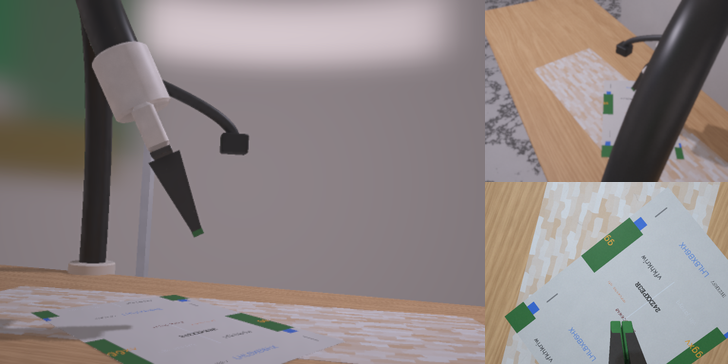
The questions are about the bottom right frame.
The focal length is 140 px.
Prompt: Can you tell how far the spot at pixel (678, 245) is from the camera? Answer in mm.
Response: ~192 millimetres.

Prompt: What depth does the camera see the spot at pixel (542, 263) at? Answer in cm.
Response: ~20.4 centimetres.

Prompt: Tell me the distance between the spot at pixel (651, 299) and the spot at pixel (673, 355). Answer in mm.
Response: ~81 millimetres.

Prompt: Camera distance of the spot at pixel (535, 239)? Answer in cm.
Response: ~20.5 centimetres.

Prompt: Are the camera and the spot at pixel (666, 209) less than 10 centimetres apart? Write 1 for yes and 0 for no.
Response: 0

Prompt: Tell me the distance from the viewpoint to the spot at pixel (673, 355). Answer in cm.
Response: ~19.2 centimetres.

